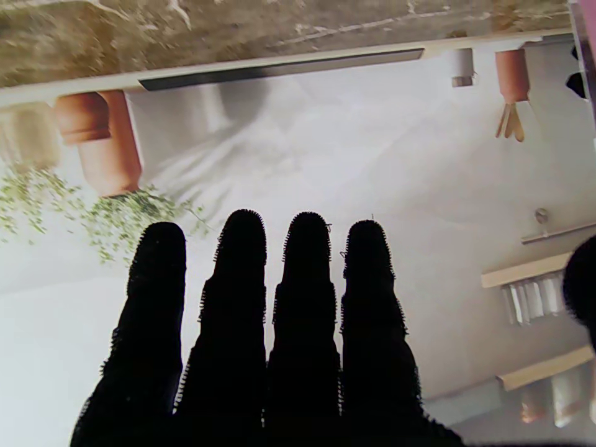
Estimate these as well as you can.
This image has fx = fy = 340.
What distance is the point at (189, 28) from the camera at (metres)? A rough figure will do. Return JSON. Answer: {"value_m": 0.36}
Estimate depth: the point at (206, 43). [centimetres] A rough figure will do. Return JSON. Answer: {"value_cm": 41}
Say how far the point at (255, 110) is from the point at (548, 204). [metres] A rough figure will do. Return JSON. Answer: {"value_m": 0.61}
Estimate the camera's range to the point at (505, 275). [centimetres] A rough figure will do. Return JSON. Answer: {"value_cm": 66}
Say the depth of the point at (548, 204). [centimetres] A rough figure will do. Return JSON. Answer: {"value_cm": 68}
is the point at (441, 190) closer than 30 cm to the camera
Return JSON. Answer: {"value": false}
